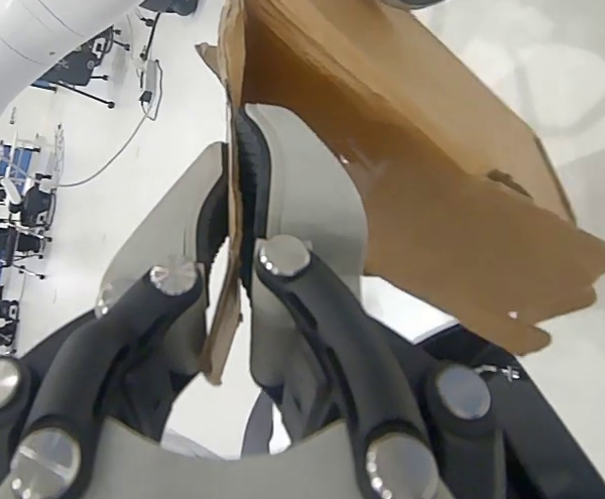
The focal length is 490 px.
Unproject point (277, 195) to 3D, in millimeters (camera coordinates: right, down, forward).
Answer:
(-3, -11, 97)

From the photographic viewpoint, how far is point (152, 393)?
0.09 metres

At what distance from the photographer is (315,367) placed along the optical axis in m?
0.09

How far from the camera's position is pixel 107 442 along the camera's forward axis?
67 millimetres

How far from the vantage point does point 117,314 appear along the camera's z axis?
0.08m

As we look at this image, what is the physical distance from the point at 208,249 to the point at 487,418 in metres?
0.05

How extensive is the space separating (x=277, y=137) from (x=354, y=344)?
48mm

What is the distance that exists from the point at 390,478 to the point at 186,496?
2.4cm

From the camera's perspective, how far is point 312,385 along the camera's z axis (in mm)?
87

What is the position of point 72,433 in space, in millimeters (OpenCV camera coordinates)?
(-29, 24, 65)

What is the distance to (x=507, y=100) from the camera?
279 millimetres

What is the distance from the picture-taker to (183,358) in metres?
0.09

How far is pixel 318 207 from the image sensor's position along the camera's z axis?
0.10 m

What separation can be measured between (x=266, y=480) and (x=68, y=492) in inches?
0.93

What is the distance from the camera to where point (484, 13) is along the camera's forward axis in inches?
11.41

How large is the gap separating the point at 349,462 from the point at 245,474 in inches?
0.51

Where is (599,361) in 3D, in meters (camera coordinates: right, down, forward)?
(0.129, 0.046, 0.245)
